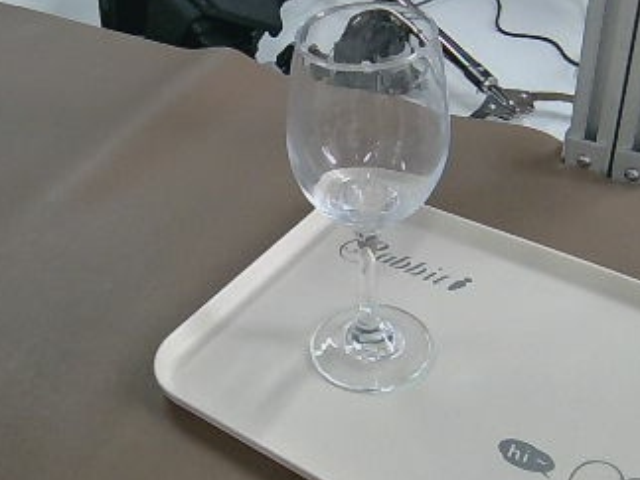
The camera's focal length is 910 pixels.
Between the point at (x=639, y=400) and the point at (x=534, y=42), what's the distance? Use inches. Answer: 24.7 inches
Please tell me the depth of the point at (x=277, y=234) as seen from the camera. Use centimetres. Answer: 62.7 centimetres
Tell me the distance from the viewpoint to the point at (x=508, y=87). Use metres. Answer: 0.969 metres
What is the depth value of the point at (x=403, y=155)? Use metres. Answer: 0.419 metres
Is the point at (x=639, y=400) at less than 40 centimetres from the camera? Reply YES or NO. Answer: NO
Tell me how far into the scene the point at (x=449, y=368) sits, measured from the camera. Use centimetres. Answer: 52.0 centimetres
